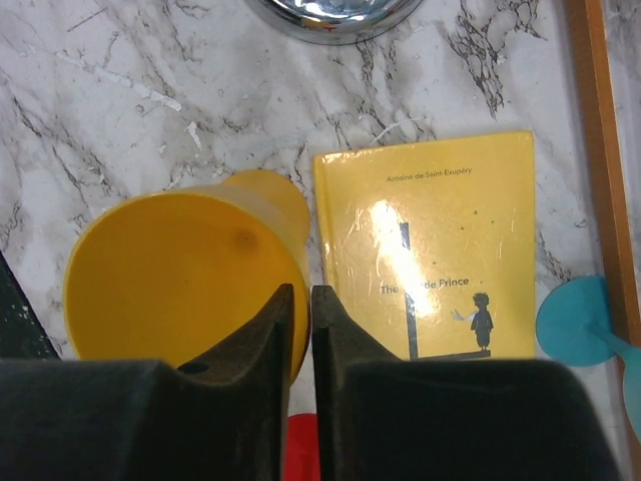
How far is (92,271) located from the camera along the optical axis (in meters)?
0.131

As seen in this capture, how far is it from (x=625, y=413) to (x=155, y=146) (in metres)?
0.419

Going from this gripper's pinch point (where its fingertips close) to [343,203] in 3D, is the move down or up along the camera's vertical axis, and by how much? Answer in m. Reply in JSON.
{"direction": "up", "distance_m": 0.045}

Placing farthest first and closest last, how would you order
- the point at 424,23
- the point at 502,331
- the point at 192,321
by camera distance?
the point at 502,331 > the point at 424,23 > the point at 192,321

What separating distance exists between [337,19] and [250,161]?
0.352 feet

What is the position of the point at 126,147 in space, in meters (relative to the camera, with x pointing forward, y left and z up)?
(0.279, 0.139, 0.067)

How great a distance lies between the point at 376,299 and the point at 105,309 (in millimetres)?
187

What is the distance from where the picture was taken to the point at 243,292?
0.587 feet

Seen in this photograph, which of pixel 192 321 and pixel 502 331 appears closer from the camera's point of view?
pixel 192 321

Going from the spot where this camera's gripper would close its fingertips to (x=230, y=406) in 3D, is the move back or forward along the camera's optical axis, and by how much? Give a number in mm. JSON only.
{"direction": "back", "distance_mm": 101}

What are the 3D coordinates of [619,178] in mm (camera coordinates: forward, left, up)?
(250, -191, 41)

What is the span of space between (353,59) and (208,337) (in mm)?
201

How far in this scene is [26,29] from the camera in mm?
263

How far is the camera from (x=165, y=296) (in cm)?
16.1

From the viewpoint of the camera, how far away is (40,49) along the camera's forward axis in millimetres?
266

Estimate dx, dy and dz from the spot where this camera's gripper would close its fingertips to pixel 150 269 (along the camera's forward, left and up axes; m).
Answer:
(0.005, 0.061, 0.008)

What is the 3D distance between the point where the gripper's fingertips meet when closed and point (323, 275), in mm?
143

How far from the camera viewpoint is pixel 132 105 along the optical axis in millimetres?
273

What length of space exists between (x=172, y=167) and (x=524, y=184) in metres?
0.245

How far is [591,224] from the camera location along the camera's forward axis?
11.21 inches

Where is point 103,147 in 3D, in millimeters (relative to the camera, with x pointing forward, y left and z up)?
(279, 156, 67)

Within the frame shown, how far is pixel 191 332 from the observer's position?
0.166 metres

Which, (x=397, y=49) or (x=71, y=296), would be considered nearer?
(x=71, y=296)

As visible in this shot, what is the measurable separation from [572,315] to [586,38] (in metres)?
0.191

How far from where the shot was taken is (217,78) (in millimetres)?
268

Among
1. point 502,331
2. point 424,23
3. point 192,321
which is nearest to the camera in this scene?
point 192,321

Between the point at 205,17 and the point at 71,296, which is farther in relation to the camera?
the point at 205,17
